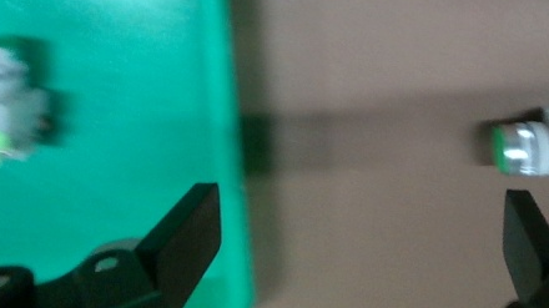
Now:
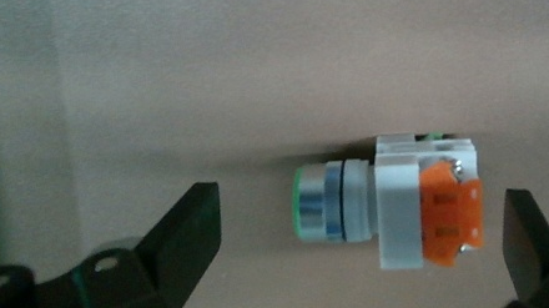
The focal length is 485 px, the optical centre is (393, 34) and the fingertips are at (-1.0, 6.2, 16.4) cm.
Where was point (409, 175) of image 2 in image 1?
out of view
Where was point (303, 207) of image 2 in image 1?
[506, 153]
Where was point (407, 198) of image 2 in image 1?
out of view
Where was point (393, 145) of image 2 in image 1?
out of view
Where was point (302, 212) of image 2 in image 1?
[505, 156]
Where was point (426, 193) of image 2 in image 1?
out of view
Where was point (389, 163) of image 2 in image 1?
out of view
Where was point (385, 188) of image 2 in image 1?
out of view
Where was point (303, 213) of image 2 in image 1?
[506, 157]
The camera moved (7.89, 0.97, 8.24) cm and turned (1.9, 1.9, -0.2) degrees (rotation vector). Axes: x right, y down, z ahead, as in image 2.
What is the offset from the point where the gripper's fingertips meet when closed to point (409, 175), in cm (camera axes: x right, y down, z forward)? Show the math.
Match in image 1: out of view, so can't triangulate
Estimated depth ~ 15.5 cm
Right of the camera = (x - centre x) * depth / focal length = (409 - 393) * 15.5 / 485 = 0.5 cm
Down from the camera = (y - centre y) * depth / focal length = (175 - 34) * 15.5 / 485 = 4.5 cm
From the fingertips = (right, down, depth) - fingertips = (0.5, 4.5, 15.5) - (-1.0, 6.2, 16.4) = (1.5, -1.7, -0.9) cm
Between the fingers? maybe
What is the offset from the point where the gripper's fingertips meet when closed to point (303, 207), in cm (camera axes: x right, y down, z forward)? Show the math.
Match in image 1: (506, 153)
Lens distortion: small
Without the rotation = (506, 153) rotated by (-1.9, -1.9, 0.2) degrees = (490, 170)
Disparity in x = 490 - 303 = 187 px
Pixels from centre = 490 - 393 = 97 px
Depth = (focal length * move right - pixels from centre * move ahead) / disparity = (485 * 7.89 - 97 * 8.24) / 187 = (3826.65 - 799.28) / 187 = 3027.37 / 187 = 16.2 cm
Right of the camera = (x - centre x) * depth / focal length = (303 - 393) * 16.2 / 485 = -3.0 cm
Down from the camera = (y - centre y) * depth / focal length = (207 - 34) * 16.2 / 485 = 5.8 cm
From the fingertips = (right, down, depth) - fingertips = (-3.0, 5.8, 16.2) - (-1.0, 6.2, 16.4) = (-2.0, -0.4, -0.2) cm
Between the fingers? yes
